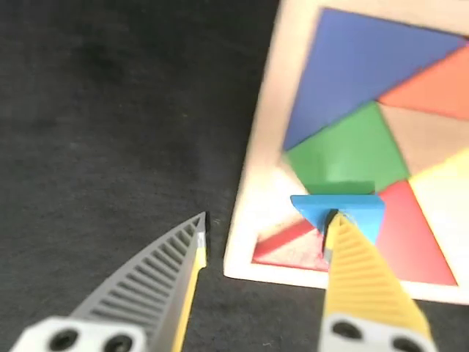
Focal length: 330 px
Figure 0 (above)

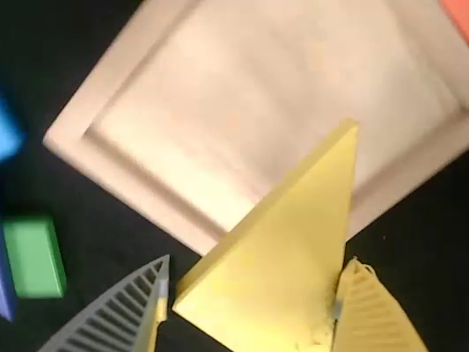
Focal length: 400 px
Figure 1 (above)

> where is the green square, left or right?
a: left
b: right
a: left
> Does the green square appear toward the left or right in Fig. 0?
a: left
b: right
b: right
